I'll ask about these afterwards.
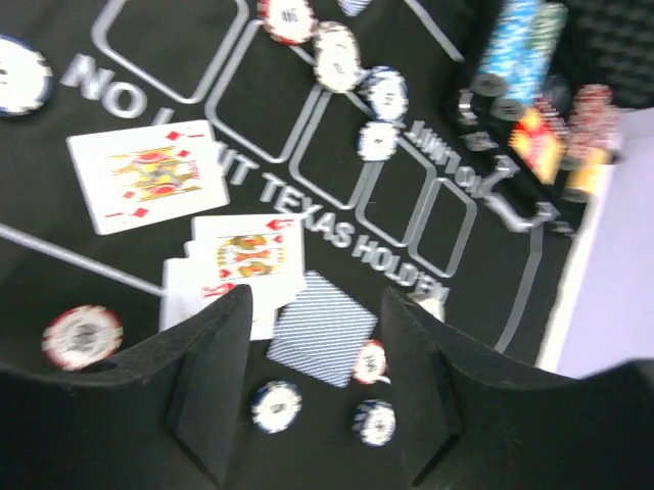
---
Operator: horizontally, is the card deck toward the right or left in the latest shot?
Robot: Left.
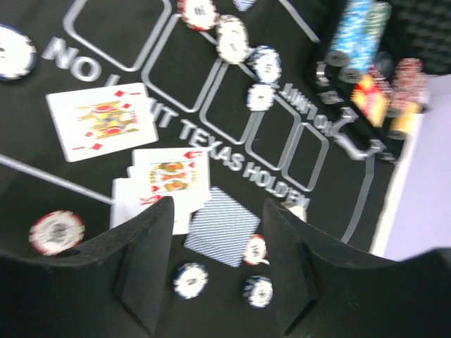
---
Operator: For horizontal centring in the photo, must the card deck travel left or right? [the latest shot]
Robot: Right.
